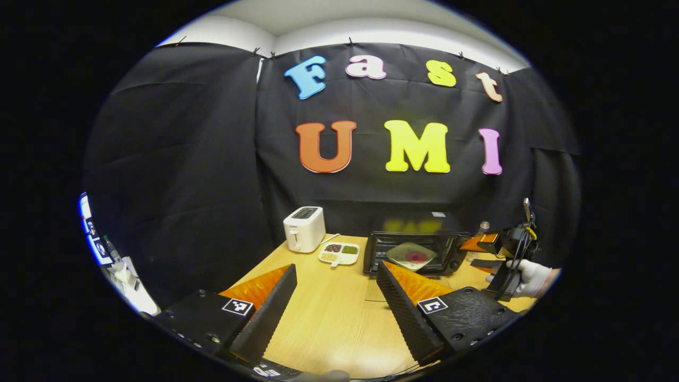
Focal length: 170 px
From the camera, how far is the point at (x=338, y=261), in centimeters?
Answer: around 56.2 centimeters
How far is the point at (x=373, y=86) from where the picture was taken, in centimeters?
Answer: around 67.9 centimeters
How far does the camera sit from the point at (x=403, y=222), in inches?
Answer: around 19.8 inches
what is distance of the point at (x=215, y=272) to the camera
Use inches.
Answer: around 22.9 inches
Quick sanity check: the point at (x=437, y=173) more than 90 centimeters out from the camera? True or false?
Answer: false
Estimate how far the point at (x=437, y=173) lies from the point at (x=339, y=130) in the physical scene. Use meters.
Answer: around 0.532 meters
